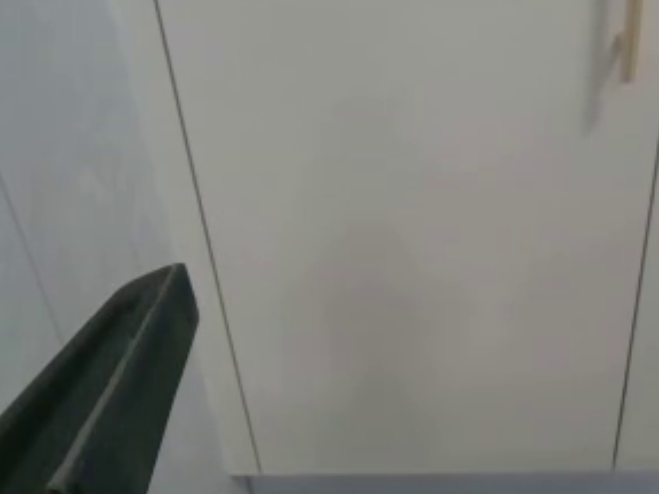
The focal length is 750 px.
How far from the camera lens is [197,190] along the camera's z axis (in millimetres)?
669

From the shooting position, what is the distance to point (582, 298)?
67.5 cm

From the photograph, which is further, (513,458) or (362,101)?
(513,458)

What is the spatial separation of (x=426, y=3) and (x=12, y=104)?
0.292 meters

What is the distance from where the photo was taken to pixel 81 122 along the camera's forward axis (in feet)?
1.852

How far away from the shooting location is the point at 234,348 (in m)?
0.743

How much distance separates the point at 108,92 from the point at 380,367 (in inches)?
13.62

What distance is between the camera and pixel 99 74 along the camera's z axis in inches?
23.19

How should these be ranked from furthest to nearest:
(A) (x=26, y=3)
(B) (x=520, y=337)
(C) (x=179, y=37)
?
1. (B) (x=520, y=337)
2. (C) (x=179, y=37)
3. (A) (x=26, y=3)

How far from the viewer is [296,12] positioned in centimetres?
58.7

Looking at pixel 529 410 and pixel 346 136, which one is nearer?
pixel 346 136

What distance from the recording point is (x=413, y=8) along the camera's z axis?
0.573 metres

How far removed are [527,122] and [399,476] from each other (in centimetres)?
47.0

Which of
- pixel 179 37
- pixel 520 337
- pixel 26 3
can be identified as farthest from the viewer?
pixel 520 337

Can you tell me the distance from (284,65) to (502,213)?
0.217m

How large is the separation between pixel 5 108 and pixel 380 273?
329 millimetres

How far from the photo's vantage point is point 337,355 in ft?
2.409

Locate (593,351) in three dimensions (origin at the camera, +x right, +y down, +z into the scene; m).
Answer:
(0.259, 0.101, 0.703)

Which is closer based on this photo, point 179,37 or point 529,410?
point 179,37

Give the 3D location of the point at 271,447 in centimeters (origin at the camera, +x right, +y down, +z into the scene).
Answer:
(-6.2, 21.5, 80.1)

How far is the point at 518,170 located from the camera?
62.3cm

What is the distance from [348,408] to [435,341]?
0.123 meters

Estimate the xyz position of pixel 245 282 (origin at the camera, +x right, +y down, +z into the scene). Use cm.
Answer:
(-7.5, 3.4, 70.5)
